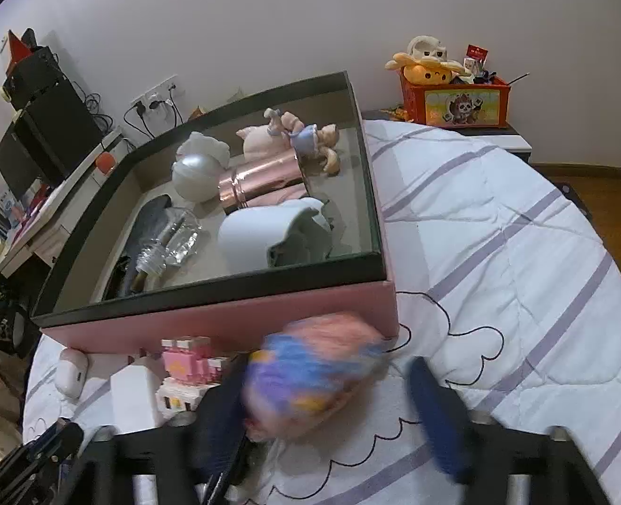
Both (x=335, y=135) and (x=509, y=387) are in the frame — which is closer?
(x=509, y=387)

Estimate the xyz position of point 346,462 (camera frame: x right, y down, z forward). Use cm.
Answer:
(1.4, 8.7, 9.8)

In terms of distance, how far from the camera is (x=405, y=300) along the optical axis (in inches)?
5.44

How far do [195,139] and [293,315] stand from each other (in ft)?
0.677

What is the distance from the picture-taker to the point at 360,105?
3.244 ft

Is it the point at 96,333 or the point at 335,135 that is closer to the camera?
the point at 96,333

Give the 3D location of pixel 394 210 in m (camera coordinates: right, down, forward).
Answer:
(0.053, -0.027, 0.179)

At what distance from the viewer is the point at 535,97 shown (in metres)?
0.813

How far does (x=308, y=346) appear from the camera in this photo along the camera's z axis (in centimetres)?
9.5

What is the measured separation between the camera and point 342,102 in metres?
0.260

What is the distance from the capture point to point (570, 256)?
0.119m

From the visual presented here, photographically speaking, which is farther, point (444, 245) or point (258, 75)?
point (258, 75)

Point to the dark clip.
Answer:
(222, 475)

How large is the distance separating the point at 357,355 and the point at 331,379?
0.042 feet

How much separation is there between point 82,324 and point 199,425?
13.7 cm

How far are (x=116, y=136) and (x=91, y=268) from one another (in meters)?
1.125

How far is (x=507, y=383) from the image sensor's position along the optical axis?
9.6 centimetres

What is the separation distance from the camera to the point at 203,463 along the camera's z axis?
5.6 centimetres
